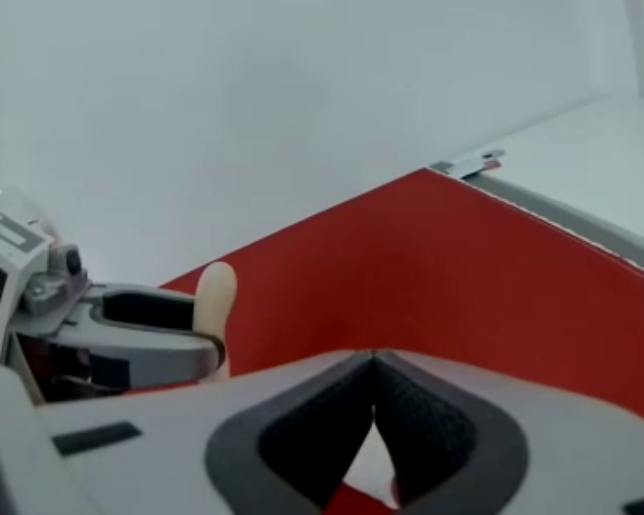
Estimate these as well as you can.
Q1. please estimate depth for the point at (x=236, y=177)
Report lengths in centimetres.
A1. 70.9 centimetres.

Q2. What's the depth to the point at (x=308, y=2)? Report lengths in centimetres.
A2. 49.4 centimetres.

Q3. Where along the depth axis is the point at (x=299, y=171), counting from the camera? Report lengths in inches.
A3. 27.9 inches.

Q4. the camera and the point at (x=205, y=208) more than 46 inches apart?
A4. No.

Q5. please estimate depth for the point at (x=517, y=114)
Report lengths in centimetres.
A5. 61.5 centimetres.

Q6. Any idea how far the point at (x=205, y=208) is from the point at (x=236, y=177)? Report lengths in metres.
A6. 0.137 metres.

